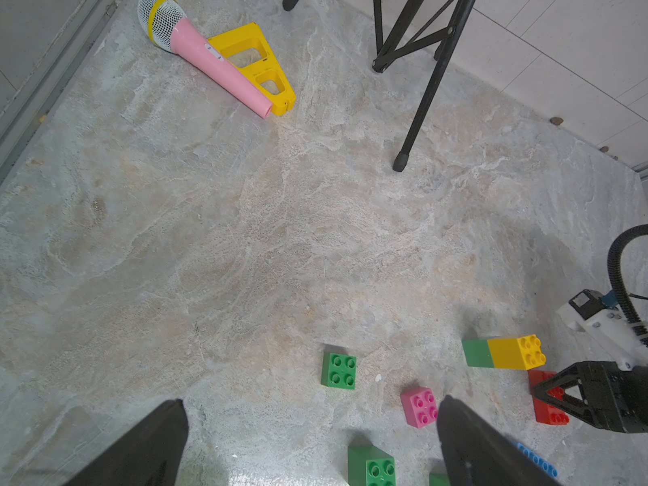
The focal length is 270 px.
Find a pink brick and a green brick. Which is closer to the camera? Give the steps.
Pink brick: pixel (419, 403), depth ≈ 30.4 cm
Green brick: pixel (370, 464), depth ≈ 25.6 cm
Compare the depths: 25.6 < 30.4
Closer to the camera: green brick
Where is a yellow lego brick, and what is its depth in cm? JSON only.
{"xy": [516, 353], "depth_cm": 31.2}
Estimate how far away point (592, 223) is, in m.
0.534
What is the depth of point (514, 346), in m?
0.314
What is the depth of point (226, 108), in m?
0.344
